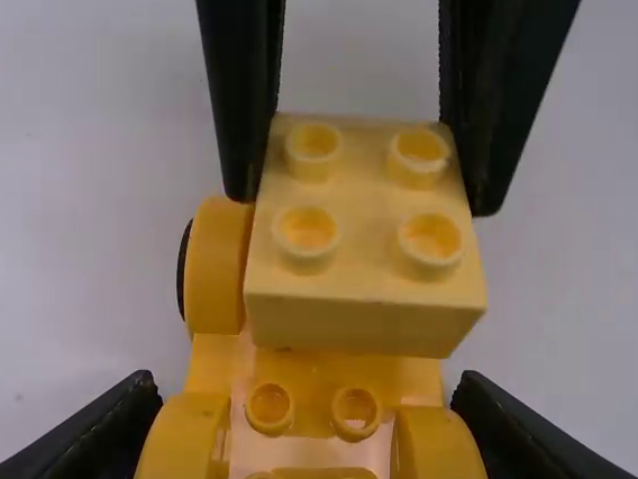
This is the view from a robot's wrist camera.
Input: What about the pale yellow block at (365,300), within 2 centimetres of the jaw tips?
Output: no
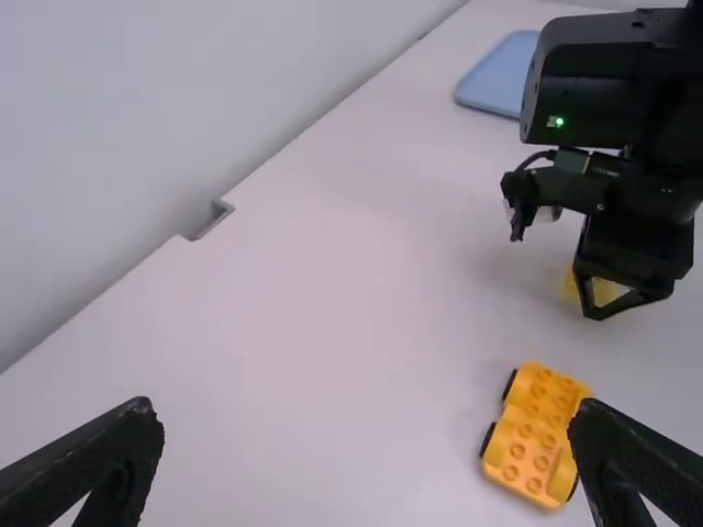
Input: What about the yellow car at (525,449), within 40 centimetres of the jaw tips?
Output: yes
